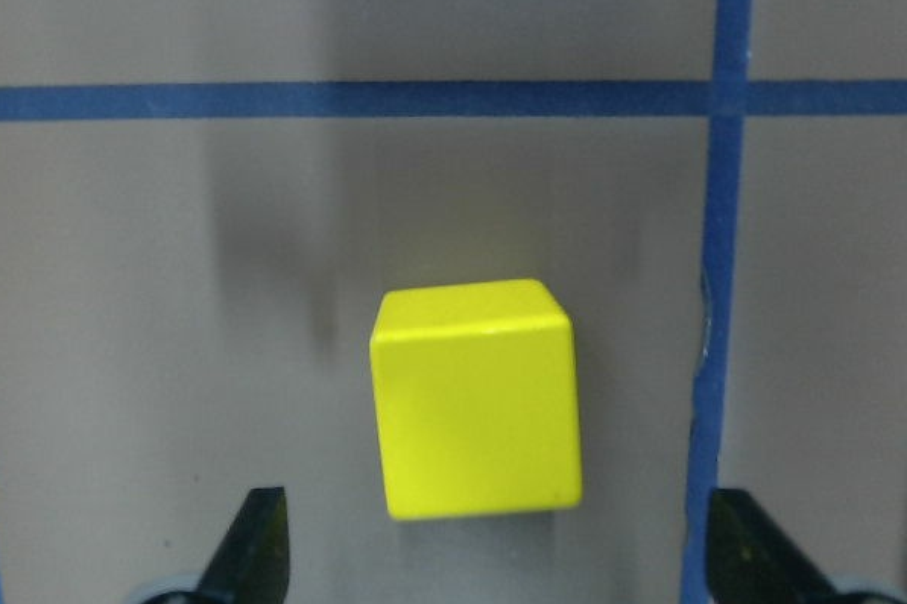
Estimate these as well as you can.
* **distance camera to the yellow block seen at (473,361):** 172 millimetres
* **fingertip-to-yellow block seen at (473,361) lateral offset:** left: 2 millimetres
* **up/down move to align with the yellow block seen at (473,361) (tool frame):** up: 15 millimetres
